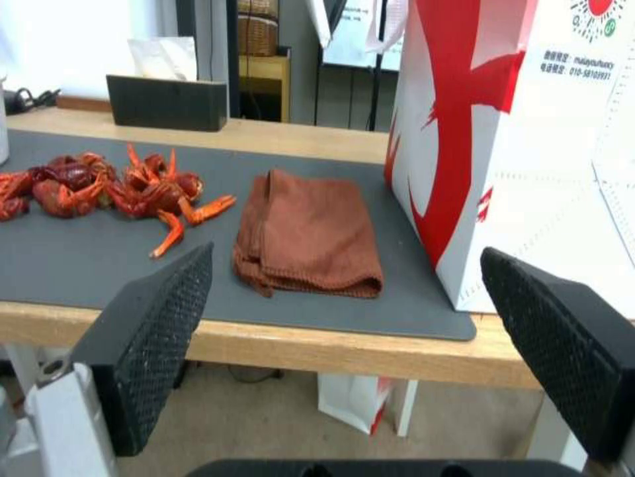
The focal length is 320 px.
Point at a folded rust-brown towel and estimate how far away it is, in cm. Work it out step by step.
Location: (308, 234)
Edge pixels: (238, 232), (375, 235)
Apparent span = sqrt((375 - 238)^2 + (235 - 232)^2) = 137 px
Actual span ≈ 14.7 cm
Distance from the camera = focal length * actual span / apparent span = 320 * 14.7 / 137 = 34.3 cm
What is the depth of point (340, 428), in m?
1.046
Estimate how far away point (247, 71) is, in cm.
218.7
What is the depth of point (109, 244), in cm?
31.7
